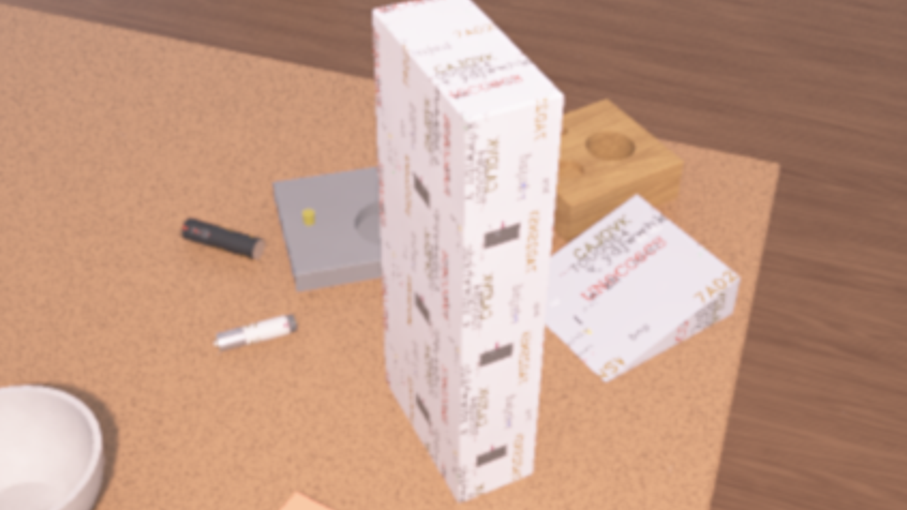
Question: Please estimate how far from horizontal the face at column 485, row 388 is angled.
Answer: 90°

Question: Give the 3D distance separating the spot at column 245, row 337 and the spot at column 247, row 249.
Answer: 7.1 centimetres

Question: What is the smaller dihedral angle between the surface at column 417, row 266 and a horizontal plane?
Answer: 90°

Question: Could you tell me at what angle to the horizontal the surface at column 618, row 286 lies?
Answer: 16°

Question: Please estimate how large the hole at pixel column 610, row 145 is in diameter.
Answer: 3.3 centimetres

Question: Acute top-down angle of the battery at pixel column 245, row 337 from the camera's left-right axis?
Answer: 22°

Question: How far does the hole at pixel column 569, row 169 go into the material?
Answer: 0.6 centimetres

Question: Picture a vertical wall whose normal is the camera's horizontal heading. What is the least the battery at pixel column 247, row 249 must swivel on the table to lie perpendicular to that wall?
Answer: 67°

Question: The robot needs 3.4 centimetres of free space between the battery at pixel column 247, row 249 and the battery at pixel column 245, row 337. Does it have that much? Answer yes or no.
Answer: yes

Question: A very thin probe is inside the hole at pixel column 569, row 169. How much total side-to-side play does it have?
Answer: 1.9 centimetres

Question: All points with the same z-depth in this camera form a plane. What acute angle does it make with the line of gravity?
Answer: 42°

